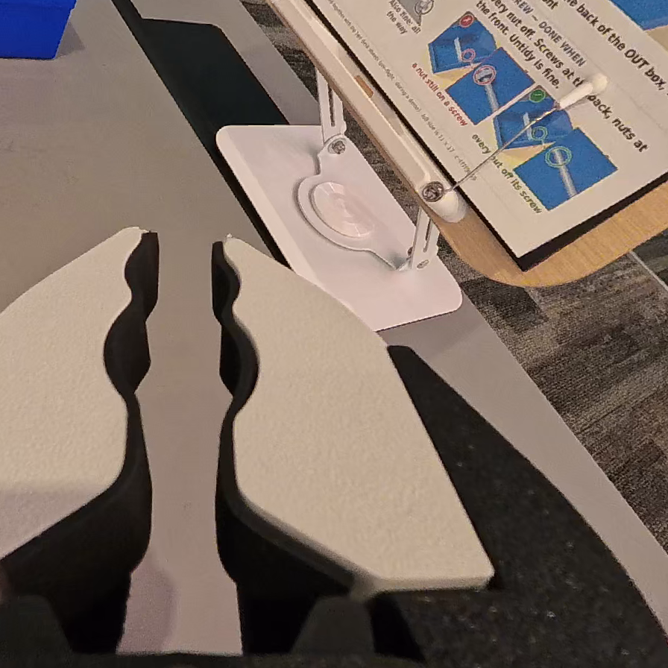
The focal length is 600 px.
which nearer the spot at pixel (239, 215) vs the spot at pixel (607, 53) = The spot at pixel (607, 53).
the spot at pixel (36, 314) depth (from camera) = 3.5 inches.
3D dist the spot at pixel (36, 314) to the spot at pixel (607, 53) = 13.2 inches.
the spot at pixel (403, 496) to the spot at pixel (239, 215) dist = 16.6 inches.
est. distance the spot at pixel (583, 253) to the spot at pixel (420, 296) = 7.8 inches.
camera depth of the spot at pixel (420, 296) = 21.0 inches.
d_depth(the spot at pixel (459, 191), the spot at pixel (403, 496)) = 11.2 inches.
